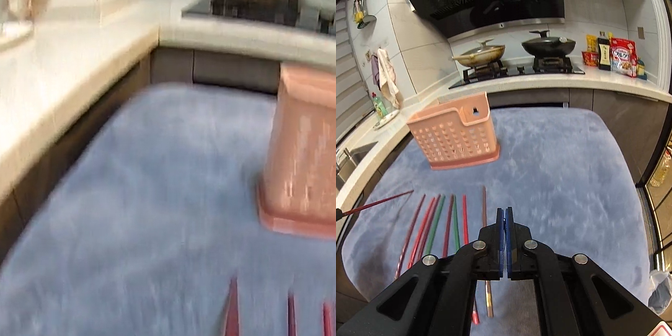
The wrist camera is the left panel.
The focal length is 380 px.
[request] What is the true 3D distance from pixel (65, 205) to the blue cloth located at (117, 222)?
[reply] About 63 mm
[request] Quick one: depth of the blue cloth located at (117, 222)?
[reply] About 368 mm
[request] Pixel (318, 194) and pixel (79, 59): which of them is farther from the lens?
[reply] Pixel (79, 59)
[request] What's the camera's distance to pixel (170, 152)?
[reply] About 468 mm
